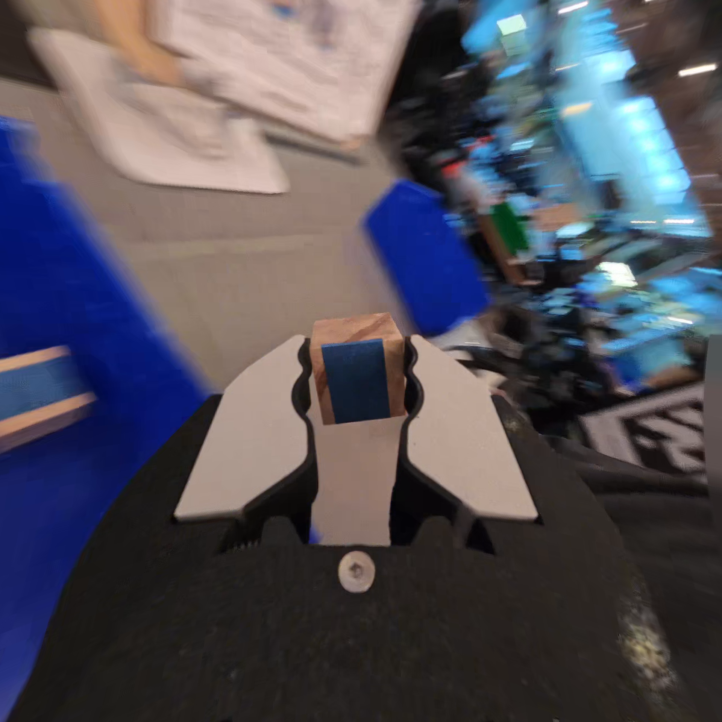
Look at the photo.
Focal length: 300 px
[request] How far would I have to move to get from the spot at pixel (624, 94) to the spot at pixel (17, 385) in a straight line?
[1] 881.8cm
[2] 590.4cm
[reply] [2] 590.4cm
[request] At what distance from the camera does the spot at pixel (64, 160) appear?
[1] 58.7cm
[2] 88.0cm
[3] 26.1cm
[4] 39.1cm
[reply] [3] 26.1cm
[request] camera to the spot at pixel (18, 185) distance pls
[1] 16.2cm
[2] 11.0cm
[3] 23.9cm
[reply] [1] 16.2cm
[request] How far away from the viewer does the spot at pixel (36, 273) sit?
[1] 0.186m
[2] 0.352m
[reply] [1] 0.186m
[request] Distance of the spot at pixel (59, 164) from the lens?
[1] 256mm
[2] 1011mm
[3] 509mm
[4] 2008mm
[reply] [1] 256mm
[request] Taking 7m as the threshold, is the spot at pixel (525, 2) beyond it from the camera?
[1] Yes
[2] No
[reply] [2] No
